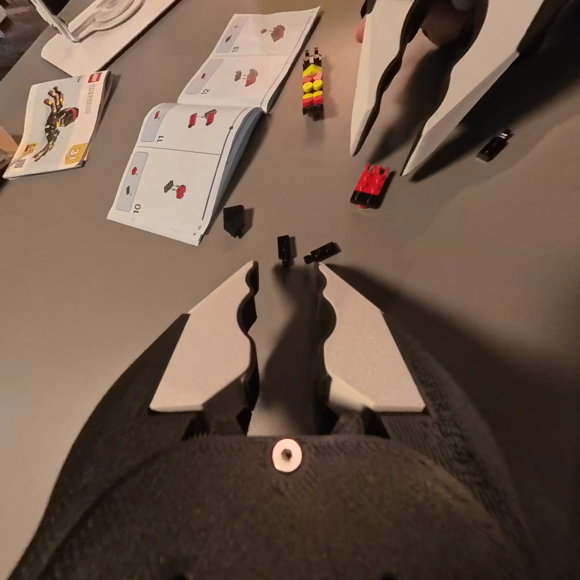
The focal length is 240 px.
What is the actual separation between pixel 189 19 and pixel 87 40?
0.157 meters

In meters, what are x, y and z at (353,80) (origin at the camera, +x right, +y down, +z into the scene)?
(0.053, -0.175, 0.203)

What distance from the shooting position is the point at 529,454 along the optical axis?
0.108 m

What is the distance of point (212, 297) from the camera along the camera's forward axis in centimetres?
10.3

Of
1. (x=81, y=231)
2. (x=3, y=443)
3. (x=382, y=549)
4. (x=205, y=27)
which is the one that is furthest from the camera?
(x=205, y=27)

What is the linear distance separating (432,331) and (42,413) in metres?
0.258

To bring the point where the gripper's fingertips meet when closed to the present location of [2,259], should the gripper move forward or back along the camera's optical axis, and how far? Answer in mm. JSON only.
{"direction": "forward", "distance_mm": 76}

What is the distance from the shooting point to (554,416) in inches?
4.32

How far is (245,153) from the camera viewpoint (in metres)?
0.205

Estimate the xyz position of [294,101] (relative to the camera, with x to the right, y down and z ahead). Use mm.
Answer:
(4, -163, 211)

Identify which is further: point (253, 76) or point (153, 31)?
point (153, 31)

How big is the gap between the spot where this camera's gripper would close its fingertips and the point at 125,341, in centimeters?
12.8

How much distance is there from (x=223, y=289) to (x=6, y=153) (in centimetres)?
34.5

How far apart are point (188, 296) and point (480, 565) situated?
0.566ft

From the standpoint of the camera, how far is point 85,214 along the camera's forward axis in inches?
8.81

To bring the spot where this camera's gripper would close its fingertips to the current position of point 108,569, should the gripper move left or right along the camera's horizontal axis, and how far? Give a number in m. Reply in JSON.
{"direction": "left", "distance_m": 0.028}

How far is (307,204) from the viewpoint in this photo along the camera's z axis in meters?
0.175

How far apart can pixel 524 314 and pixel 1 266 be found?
15.82 inches

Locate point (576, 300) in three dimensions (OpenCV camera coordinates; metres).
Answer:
(0.143, 0.005, 0.122)

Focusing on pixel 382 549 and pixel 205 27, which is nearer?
pixel 382 549

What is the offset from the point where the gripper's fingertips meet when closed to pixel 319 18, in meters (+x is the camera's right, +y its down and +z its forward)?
(0.029, -0.253, 0.088)

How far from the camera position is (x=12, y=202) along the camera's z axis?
0.254 meters

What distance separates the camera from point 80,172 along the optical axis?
245 mm

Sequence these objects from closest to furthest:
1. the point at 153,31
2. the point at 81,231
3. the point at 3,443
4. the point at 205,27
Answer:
the point at 3,443 < the point at 81,231 < the point at 205,27 < the point at 153,31

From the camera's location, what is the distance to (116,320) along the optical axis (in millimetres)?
179

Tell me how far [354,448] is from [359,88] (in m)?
0.177
